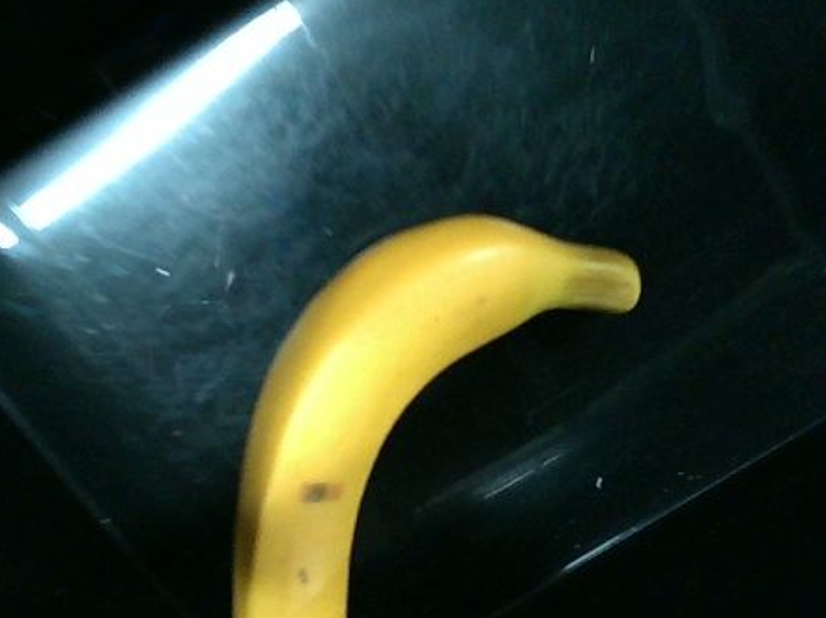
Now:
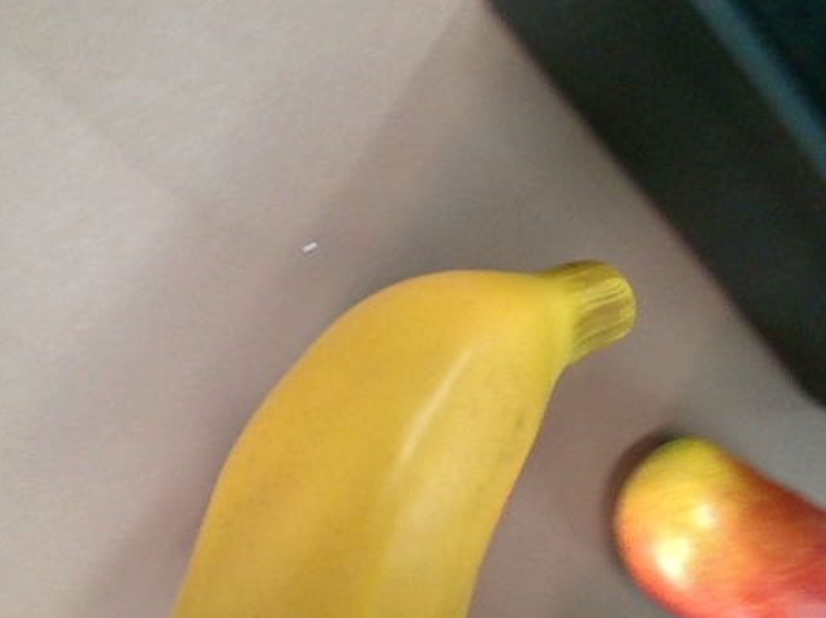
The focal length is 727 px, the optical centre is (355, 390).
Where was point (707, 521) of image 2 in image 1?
out of view
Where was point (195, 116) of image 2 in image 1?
out of view
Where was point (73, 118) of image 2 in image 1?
out of view
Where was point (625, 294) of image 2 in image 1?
moved
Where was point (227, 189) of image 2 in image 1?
out of view
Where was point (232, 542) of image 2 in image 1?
moved
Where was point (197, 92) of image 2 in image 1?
out of view
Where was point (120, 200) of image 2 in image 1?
out of view
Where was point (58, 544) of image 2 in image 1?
out of view
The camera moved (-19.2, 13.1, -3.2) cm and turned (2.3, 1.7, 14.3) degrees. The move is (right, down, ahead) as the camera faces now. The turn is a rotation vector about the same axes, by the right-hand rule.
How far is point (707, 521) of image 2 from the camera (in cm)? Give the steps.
Same point in image 1: out of view, so can't triangulate
Depth ≈ 24.2 cm
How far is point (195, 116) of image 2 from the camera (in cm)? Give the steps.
Same point in image 1: out of view, so can't triangulate
Depth ≈ 22.9 cm
